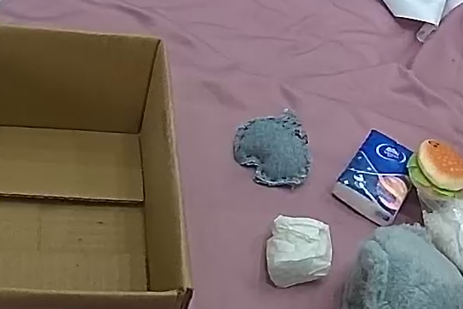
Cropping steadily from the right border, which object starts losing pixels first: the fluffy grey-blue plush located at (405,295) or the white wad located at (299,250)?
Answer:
The fluffy grey-blue plush
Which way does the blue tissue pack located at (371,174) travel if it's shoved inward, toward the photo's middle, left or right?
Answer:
Left
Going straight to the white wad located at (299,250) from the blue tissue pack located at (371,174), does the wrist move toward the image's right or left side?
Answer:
Left
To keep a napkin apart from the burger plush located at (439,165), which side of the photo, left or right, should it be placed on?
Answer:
Left
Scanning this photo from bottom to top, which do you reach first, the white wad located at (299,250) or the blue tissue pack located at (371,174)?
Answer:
The white wad
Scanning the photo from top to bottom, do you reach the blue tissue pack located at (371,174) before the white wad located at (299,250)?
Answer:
Yes
